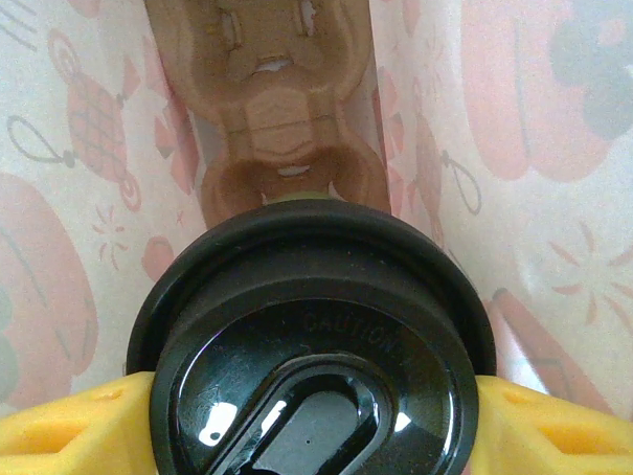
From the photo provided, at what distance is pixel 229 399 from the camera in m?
0.081

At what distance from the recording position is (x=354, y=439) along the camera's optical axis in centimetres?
8.2

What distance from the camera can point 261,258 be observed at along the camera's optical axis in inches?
3.25

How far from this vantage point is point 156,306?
8.9 cm

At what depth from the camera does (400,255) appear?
8.8 centimetres

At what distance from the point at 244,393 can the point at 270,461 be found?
0.015 metres

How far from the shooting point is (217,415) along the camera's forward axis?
82mm

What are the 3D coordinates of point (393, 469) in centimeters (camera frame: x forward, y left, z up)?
(8.6, -1.6, -4.9)

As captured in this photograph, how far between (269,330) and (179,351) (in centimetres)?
1.7

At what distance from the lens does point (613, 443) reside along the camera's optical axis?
2.62 inches

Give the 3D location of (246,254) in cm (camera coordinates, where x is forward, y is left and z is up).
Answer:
(8.6, 1.5, -0.4)

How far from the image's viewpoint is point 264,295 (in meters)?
0.074

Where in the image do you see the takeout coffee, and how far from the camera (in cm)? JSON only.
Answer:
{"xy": [316, 345], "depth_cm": 7.9}
